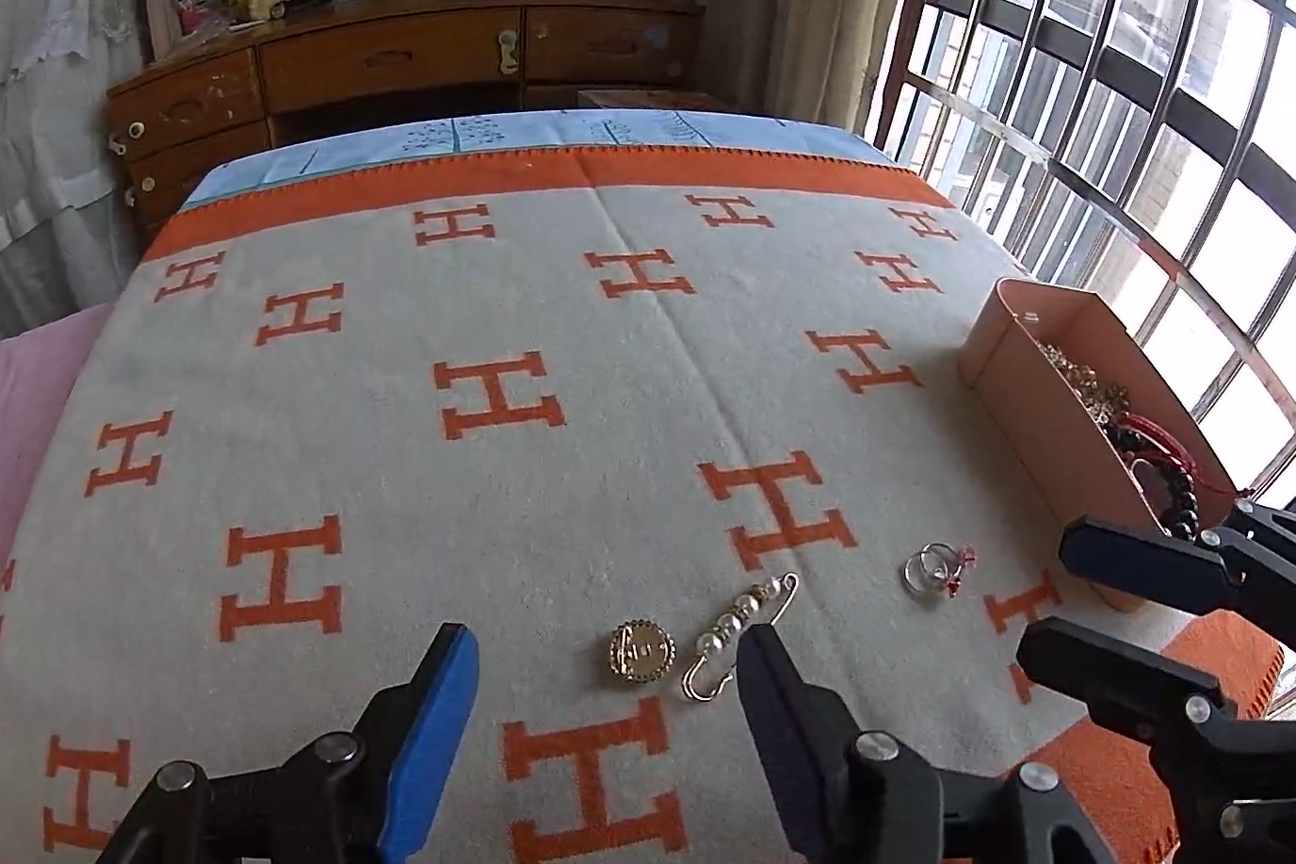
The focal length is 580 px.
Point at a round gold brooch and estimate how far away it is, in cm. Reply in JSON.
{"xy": [641, 652], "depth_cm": 16.2}
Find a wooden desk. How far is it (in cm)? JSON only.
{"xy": [396, 73], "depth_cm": 82.4}
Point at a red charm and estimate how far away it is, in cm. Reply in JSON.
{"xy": [936, 570], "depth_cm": 18.7}
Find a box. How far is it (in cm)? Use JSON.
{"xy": [1011, 354], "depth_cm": 22.2}
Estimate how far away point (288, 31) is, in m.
0.692
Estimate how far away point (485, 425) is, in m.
0.214
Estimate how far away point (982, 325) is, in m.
0.238
